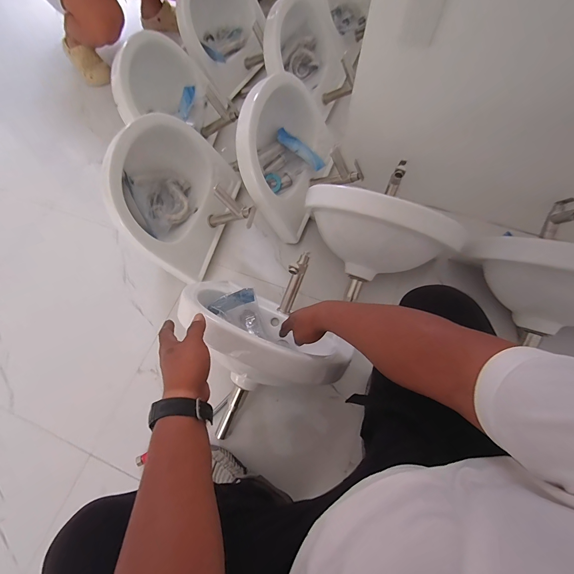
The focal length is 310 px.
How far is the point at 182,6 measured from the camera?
1050 mm

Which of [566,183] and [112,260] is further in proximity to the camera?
[112,260]

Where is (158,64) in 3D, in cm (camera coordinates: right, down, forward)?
(-42.0, -71.5, 100.0)

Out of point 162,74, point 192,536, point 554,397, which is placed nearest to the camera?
point 554,397

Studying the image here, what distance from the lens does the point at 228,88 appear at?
1.238 meters

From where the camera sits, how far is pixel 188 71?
1.075 m

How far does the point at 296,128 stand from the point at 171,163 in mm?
400

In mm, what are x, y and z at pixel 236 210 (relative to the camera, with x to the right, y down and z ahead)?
(-144, -213, 866)

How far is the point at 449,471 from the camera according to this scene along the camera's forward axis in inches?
12.78

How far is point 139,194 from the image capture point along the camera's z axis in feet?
2.654

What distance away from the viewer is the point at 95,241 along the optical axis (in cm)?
99.7

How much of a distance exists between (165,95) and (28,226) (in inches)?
25.64

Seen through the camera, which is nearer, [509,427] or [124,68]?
[509,427]

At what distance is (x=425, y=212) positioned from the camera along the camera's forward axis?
627mm

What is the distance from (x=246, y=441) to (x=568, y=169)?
3.697 feet

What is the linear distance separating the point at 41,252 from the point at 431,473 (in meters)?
1.216

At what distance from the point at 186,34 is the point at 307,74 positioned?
17.74 inches

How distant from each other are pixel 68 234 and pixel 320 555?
114.9 centimetres

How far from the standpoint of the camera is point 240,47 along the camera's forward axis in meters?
1.214

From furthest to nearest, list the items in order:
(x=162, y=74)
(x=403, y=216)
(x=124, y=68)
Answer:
(x=162, y=74) > (x=124, y=68) > (x=403, y=216)

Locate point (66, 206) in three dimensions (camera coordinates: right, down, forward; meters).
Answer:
(-0.795, -0.289, 1.084)

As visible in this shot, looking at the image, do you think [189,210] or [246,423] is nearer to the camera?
[189,210]

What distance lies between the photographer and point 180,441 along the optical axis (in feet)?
1.036
